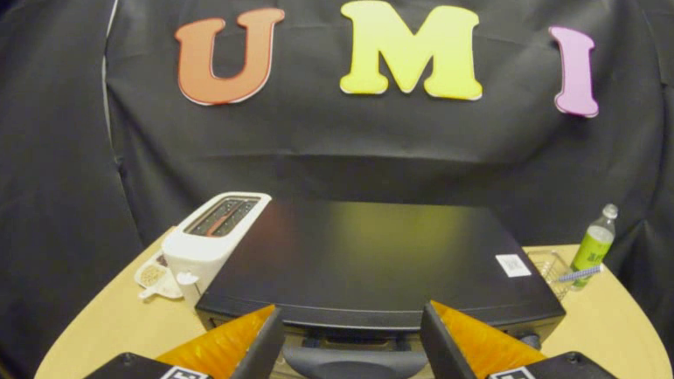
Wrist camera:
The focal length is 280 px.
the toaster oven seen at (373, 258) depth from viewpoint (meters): 0.248
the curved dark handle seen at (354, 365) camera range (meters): 0.144
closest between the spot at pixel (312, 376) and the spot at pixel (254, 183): spot at pixel (312, 376)
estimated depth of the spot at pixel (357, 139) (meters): 0.625
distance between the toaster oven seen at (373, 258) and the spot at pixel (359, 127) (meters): 0.437
